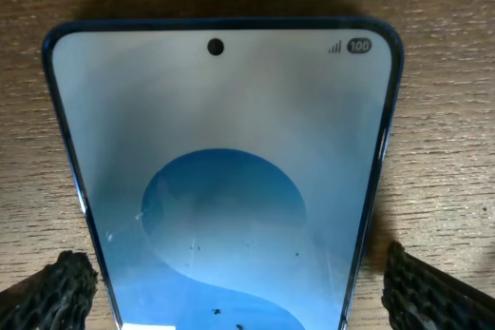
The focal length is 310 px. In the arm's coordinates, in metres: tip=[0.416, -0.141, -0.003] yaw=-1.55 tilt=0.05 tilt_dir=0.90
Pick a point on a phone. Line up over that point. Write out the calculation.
Phone: pixel (224, 114)
Spot straight below the gripper: (237, 268)
Gap right in the image ≈ -0.003 m
Gap up in the image ≈ 0.050 m
Image right, in the arm's axes = (cos(yaw), sin(yaw)) = (cos(-1.55), sin(-1.55)) = (0.021, -1.000)
Image up, in the arm's axes = (-sin(yaw), cos(yaw)) = (1.000, 0.021)
Move = gap right · image right + gap up · image up = -0.003 · (0.021, -1.000) + 0.050 · (1.000, 0.021) = (0.050, 0.004) m
New position = tip + move = (0.416, -0.141) + (0.050, 0.004) = (0.466, -0.137) m
Distance to move = √(0.050² + 0.004²) = 0.050 m
Lined up to begin with (within 0.02 m)? 0.050 ≥ 0.02, so no
